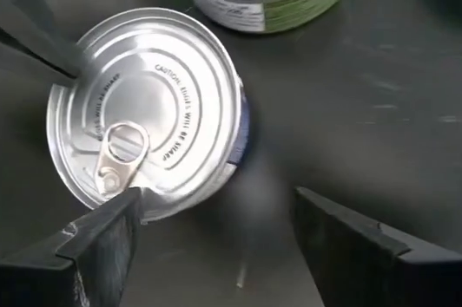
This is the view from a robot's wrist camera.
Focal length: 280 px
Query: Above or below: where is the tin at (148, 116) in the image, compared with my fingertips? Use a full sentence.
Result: In the image, the tin at (148, 116) is above the fingertips.
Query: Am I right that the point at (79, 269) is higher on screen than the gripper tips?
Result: No.
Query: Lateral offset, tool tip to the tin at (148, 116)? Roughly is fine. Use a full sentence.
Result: Lining my fingers up with the tin at (148, 116) takes a sideways move of 0.03 m left.
